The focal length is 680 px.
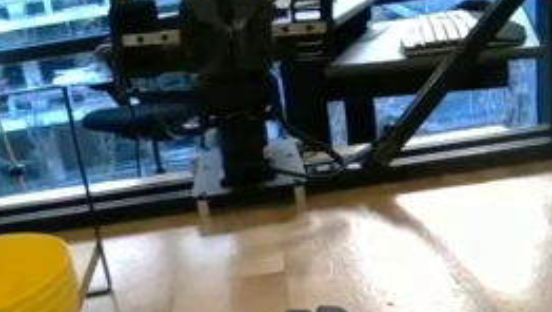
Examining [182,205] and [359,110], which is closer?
[182,205]

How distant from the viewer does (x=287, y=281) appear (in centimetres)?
58.0

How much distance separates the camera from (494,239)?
2.029 feet

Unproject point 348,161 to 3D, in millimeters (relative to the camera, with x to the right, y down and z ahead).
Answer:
(84, 8, 801)

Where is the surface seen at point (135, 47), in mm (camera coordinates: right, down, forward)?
(-121, -92, 591)

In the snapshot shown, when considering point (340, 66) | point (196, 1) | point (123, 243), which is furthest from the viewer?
point (340, 66)

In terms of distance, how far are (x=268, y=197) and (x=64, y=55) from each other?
262.8 centimetres

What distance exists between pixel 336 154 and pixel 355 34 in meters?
0.66

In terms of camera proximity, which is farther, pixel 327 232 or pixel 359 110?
pixel 359 110

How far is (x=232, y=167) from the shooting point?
0.78 m

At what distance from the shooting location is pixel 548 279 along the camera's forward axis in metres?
0.53

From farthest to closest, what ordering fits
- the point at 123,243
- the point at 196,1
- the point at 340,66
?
1. the point at 340,66
2. the point at 123,243
3. the point at 196,1

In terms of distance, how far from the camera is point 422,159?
79.7 centimetres

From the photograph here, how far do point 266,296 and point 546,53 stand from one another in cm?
44.1

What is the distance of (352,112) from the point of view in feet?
4.04

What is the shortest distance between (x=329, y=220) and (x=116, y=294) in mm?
235

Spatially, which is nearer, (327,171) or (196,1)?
(196,1)

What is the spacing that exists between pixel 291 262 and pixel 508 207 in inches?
9.21

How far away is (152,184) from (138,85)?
219mm

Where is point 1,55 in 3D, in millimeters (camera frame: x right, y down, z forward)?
(-1258, -454, 3115)

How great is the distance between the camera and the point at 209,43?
583 mm

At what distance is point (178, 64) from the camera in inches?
23.75

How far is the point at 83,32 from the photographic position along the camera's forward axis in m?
3.16
